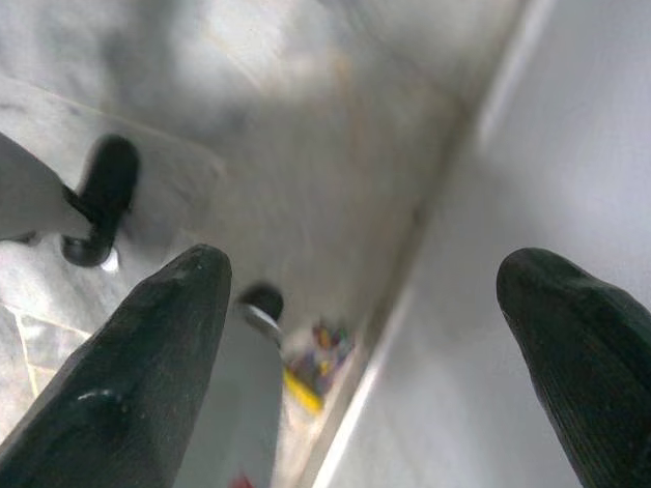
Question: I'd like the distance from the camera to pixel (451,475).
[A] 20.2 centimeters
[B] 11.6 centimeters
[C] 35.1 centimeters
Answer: C

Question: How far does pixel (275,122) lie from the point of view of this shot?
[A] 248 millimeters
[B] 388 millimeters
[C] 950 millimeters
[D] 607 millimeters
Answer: D

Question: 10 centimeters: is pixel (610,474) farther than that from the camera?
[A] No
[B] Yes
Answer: A

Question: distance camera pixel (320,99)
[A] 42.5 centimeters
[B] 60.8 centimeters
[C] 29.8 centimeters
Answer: B

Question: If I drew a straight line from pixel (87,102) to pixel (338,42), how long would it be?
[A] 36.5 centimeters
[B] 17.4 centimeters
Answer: A

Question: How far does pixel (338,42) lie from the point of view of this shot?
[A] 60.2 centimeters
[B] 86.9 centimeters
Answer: A

